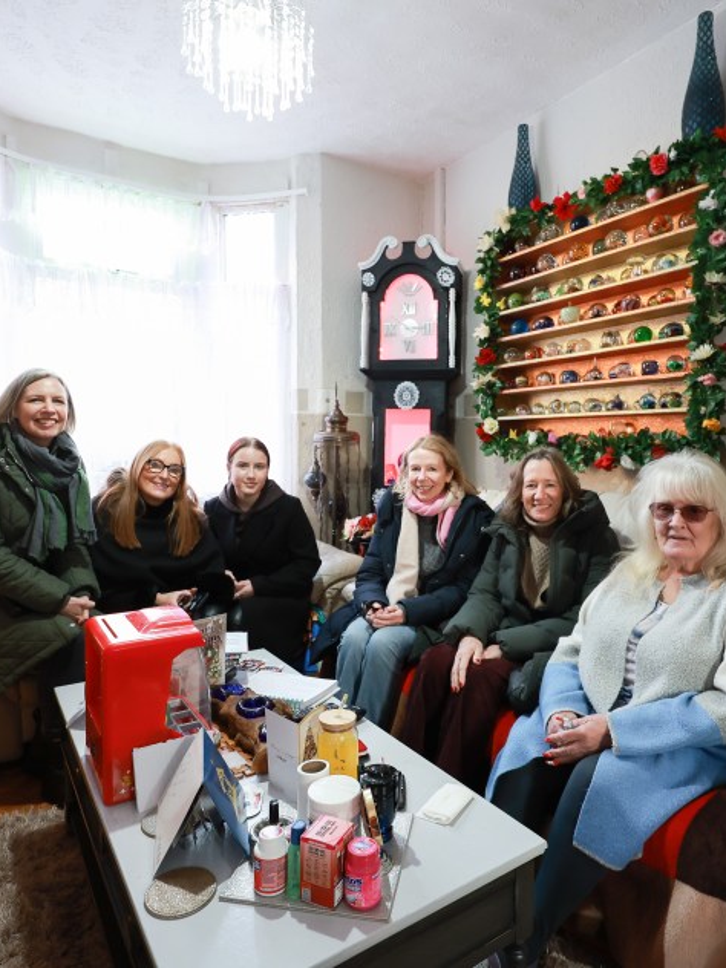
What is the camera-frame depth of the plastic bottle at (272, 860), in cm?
93.1
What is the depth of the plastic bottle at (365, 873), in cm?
90.6
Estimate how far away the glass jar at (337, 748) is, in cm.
115.2
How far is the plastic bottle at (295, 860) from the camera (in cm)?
93.1
